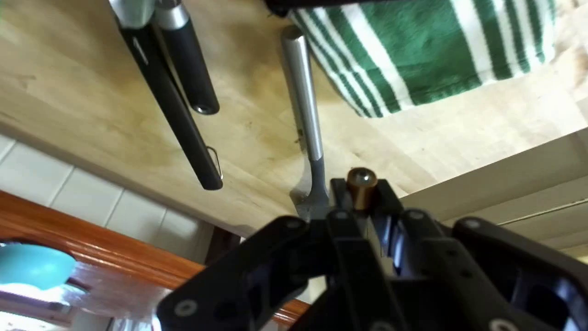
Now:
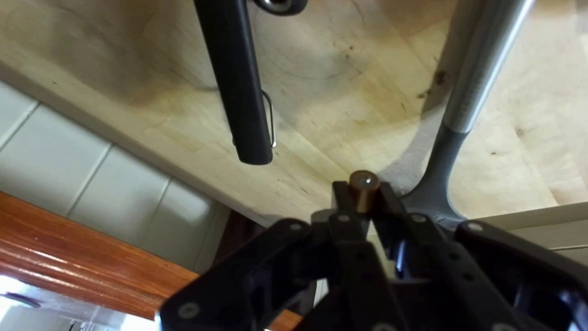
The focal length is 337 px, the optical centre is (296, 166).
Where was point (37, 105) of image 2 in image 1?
[74, 167]
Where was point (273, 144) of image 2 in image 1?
[221, 175]
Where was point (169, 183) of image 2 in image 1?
[166, 211]
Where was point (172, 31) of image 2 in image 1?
[156, 123]
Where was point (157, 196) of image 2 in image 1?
[158, 221]
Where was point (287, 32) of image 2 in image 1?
[216, 120]
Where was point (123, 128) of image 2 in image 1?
[132, 177]
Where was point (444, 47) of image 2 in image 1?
[295, 119]
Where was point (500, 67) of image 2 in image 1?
[316, 129]
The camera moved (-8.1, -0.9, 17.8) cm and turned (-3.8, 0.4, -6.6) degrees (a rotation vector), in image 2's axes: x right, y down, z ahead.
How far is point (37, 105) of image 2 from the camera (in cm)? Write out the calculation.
In image 1: (74, 167)
Lens distortion: small
Corrected for the turn = (74, 167) rotated by (3.8, -0.4, 6.6) degrees = (72, 119)
Parallax in x = 72 - 37 = 35 px
Pixels from centre = 72 - 296 = -224 px
Depth = (focal length * move right - pixels from centre * move ahead) / parallax = (337 * (-8.1) - (-224) * 17.8) / 35 = (-2729.7 - (-3987.2)) / 35 = 1257.5 / 35 = 35.9 cm
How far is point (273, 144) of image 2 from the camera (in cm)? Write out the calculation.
In image 1: (221, 175)
Lens distortion: small
Corrected for the turn = (221, 175) rotated by (3.8, -0.4, 6.6) degrees = (219, 144)
Parallax in x = 219 - 273 = -54 px
Pixels from centre = 219 - 296 = -77 px
Depth = (focal length * move right - pixels from centre * move ahead) / parallax = (337 * (-8.1) - (-77) * 17.8) / (-54) = (-2729.7 - (-1370.6)) / (-54) = -1359.1 / (-54) = 25.2 cm
